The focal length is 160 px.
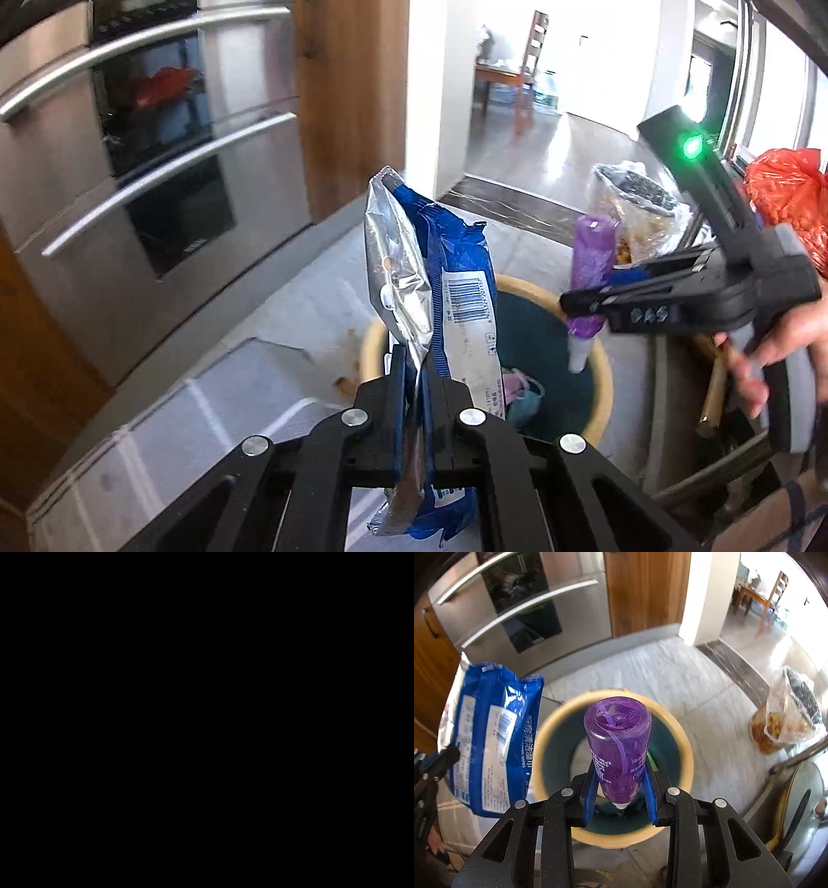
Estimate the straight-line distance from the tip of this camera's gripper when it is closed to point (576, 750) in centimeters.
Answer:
25.4

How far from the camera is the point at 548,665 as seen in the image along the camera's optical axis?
594mm

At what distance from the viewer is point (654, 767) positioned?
357mm

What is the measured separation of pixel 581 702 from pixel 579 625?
0.421m

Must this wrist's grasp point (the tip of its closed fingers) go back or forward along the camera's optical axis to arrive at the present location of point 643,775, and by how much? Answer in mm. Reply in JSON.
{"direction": "back", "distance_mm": 32}

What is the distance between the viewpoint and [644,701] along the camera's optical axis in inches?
10.96

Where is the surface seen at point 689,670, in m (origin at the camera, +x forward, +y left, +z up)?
(0.677, -0.325, 0.251)

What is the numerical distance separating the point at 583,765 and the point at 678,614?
0.844 metres

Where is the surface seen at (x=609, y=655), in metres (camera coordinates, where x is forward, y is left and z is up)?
(0.728, 0.058, 0.326)

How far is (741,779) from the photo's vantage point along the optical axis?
1.395 ft

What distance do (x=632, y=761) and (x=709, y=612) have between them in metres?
0.918

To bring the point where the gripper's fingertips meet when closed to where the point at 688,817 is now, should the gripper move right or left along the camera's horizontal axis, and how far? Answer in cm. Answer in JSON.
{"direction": "right", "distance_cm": 2.8}

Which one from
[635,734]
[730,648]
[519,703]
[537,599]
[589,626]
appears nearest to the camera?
[635,734]

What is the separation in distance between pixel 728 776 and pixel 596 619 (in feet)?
2.497

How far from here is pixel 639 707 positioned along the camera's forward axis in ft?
0.263

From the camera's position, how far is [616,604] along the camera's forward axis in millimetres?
504

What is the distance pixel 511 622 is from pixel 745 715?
0.982 metres

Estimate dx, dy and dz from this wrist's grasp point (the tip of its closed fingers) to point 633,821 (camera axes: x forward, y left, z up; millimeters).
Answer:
(104, -20, -131)

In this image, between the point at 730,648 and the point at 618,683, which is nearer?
the point at 618,683

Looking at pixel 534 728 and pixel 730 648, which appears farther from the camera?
pixel 730 648

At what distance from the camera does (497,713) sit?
107 millimetres

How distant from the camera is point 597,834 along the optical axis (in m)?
0.179

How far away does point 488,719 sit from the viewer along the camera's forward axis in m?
0.105

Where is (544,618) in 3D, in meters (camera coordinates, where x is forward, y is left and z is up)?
(0.420, 0.266, 0.363)

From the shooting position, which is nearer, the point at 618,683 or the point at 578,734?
the point at 578,734

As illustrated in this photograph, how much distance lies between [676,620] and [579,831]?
0.955 m

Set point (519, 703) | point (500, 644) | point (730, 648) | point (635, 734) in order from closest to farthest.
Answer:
point (635, 734)
point (519, 703)
point (500, 644)
point (730, 648)
